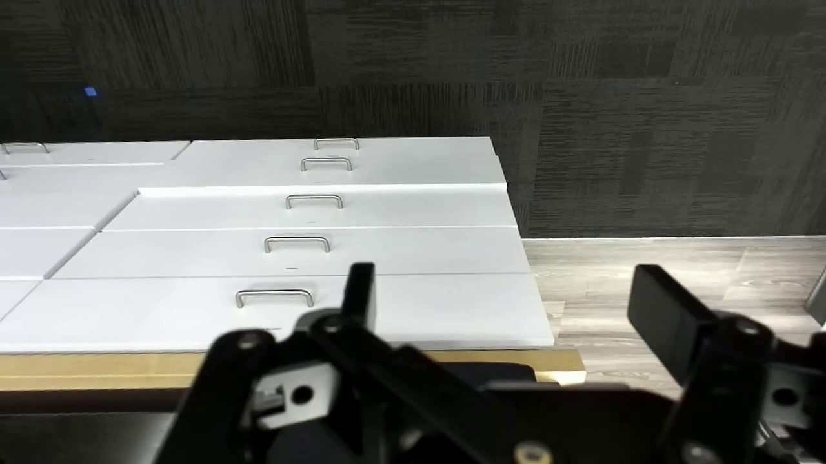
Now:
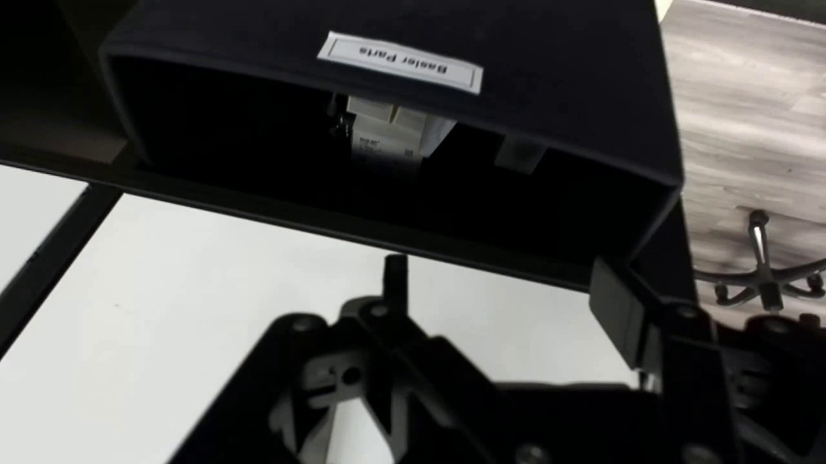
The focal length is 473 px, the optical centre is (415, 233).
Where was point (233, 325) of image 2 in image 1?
out of view
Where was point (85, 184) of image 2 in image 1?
out of view
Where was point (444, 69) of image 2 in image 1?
out of view
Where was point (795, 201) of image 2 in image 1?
hidden
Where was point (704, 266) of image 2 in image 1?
hidden
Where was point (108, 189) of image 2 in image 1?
out of view
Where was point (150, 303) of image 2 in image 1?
out of view
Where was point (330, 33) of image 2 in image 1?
out of view
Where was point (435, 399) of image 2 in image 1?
on the gripper
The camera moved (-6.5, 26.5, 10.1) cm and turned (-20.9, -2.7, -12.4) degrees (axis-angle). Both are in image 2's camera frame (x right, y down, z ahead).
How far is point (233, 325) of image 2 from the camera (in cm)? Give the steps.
Match in image 1: out of view, so can't triangulate
Depth by eye ≈ 25.8 cm
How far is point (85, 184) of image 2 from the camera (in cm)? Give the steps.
Match in image 1: out of view, so can't triangulate
Depth by eye ≈ 29.6 cm
